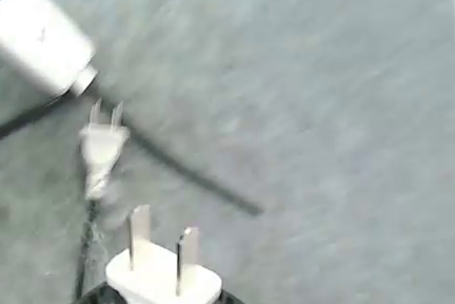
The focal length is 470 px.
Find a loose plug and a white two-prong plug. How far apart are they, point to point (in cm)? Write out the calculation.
Loose plug: at (101, 150), depth ~ 28.1 cm
White two-prong plug: at (164, 290), depth ~ 12.3 cm
Offset across the image ~ 7.6 cm
Depth offset = 28.1 - 12.3 = 15.8 cm
Total distance = sqrt(offset across the image**2 + depth offset**2) = sqrt(7.6**2 + 15.8**2) = 17.5 cm
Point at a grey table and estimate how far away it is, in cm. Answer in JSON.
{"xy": [353, 127], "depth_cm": 36.0}
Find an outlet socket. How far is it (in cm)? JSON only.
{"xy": [38, 32], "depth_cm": 24.8}
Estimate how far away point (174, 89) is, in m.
0.30
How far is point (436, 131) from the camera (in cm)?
39.6
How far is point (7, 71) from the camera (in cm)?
26.0
